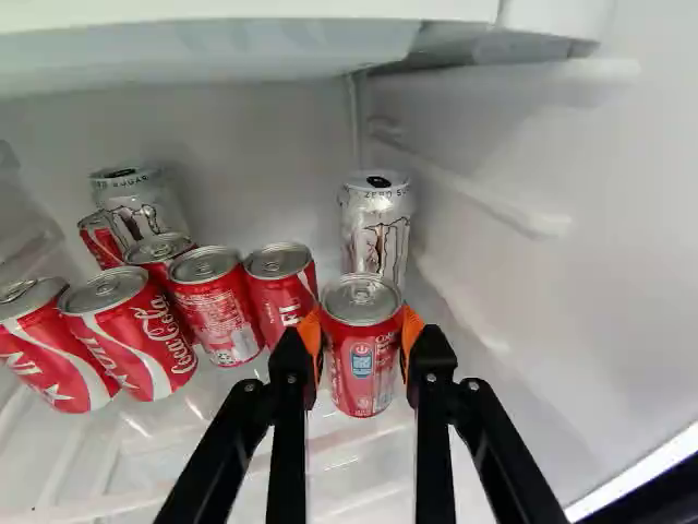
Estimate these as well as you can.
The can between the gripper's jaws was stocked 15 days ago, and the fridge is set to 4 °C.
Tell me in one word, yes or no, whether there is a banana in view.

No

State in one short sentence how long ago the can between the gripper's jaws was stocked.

It was stocked 15 days ago.

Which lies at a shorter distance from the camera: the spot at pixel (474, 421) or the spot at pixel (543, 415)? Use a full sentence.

The nearer to the camera, of the spot at pixel (474, 421) and the spot at pixel (543, 415), is the spot at pixel (474, 421).

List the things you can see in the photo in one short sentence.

There are red soda cans, silver drink cans and a black gripper with orange tips inside a white fridge.

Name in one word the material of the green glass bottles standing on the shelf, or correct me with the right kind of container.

Cans

